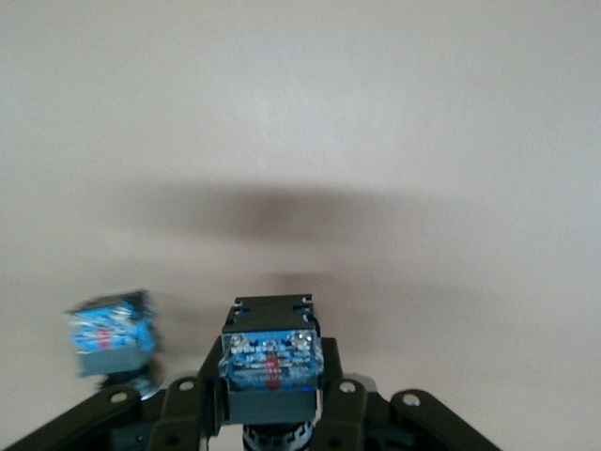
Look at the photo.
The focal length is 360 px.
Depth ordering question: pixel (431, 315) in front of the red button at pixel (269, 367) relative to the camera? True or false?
false
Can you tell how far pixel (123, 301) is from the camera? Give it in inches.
8.0 inches
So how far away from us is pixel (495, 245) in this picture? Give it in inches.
8.7 inches
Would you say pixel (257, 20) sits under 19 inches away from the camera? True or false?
true
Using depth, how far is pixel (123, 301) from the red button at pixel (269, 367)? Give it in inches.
4.8 inches
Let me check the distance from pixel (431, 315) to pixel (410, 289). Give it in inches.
0.9 inches
